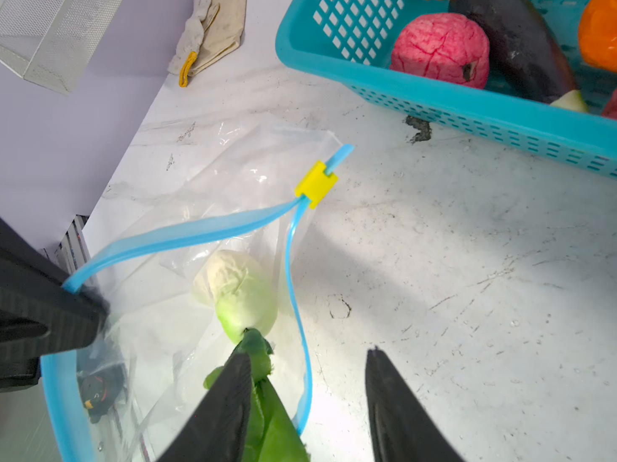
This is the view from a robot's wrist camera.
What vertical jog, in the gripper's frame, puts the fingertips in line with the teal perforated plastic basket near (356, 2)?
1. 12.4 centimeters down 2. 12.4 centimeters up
2
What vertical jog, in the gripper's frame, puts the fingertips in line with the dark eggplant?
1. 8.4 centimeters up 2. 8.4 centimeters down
1
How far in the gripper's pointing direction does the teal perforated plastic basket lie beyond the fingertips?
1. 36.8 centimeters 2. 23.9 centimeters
2
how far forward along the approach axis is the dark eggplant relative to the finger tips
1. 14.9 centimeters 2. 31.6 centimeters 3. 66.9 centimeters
1
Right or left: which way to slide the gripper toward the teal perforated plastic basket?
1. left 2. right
2
